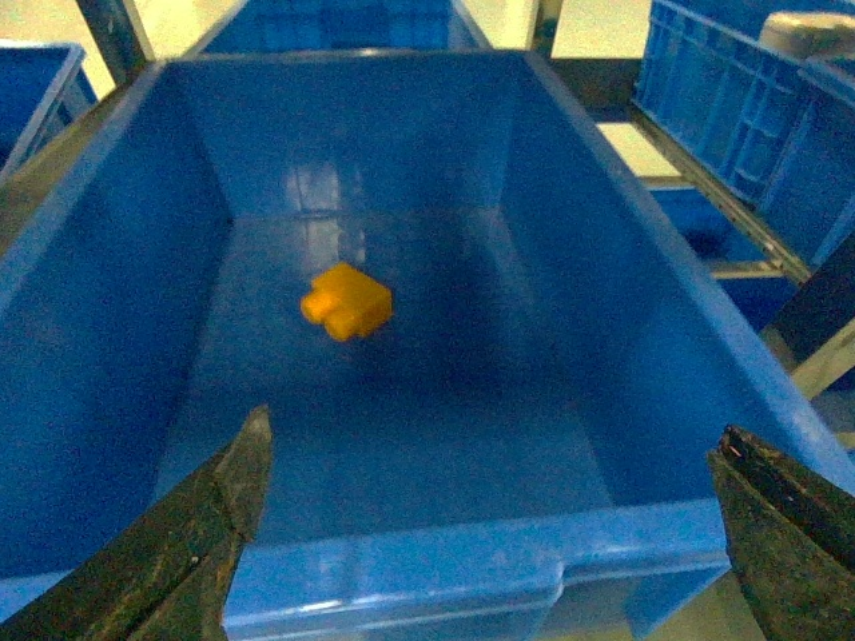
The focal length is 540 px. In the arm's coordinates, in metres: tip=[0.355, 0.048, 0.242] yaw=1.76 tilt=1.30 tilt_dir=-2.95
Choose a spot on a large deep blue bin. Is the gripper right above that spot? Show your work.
Large deep blue bin: pixel (402, 566)
Where the gripper would land: (472, 593)
Offset right in the picture ≈ -0.021 m
Offset up in the picture ≈ 0.008 m
Picture right, in the arm's axes = (cos(yaw), sin(yaw)) = (cos(1.76), sin(1.76)) = (-0.188, 0.982)
Picture up, in the arm's axes = (-sin(yaw), cos(yaw)) = (-0.982, -0.188)
Move = offset right · picture right + offset up · picture up = -0.021 · (-0.188, 0.982) + 0.008 · (-0.982, -0.188) = (-0.004, -0.022) m
New position = tip + move = (0.355, 0.048) + (-0.004, -0.022) = (0.351, 0.026) m
Length of the move = √((-0.004)² + (-0.022)²) = 0.022 m
Lined up (within 0.02 m)? 0.022 ≥ 0.02, so no
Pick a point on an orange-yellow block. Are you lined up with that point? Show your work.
Orange-yellow block: pixel (346, 301)
Where the gripper would land: (472, 593)
Offset right in the picture ≈ -0.087 m
Offset up in the picture ≈ 0.281 m
Picture right, in the arm's axes = (cos(yaw), sin(yaw)) = (cos(1.76), sin(1.76)) = (-0.188, 0.982)
Picture up, in the arm's axes = (-sin(yaw), cos(yaw)) = (-0.982, -0.188)
Move = offset right · picture right + offset up · picture up = -0.087 · (-0.188, 0.982) + 0.281 · (-0.982, -0.188) = (-0.260, -0.138) m
New position = tip + move = (0.355, 0.048) + (-0.260, -0.138) = (0.095, -0.090) m
Length of the move = √((-0.260)² + (-0.138)²) = 0.294 m
Lined up (within 0.02 m)? 0.294 ≥ 0.02, so no
